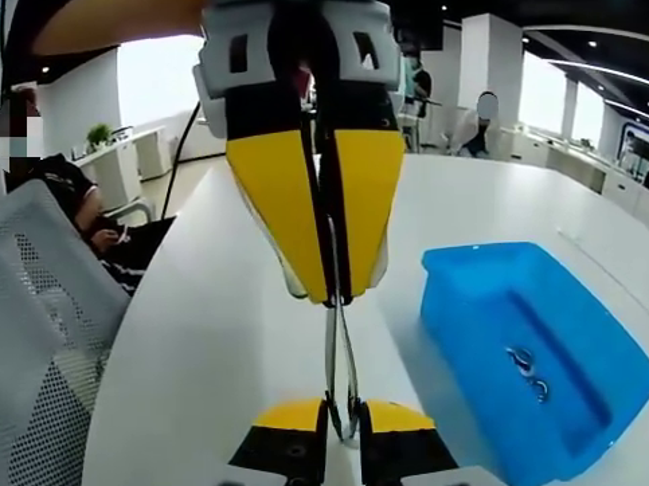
I want to know how far the spot at (575, 274) is from the camera. Roughly is fine. -> Approx. 24 cm
Which is nearer to the camera, would you say: the spot at (546, 336) or the spot at (431, 126)? -> The spot at (546, 336)
camera to the spot at (129, 175) distance pls
Roughly is fine. -> Approx. 271 cm
Determine whether the spot at (472, 82) is positioned farther from the camera than the spot at (571, 235). True or false? -> True
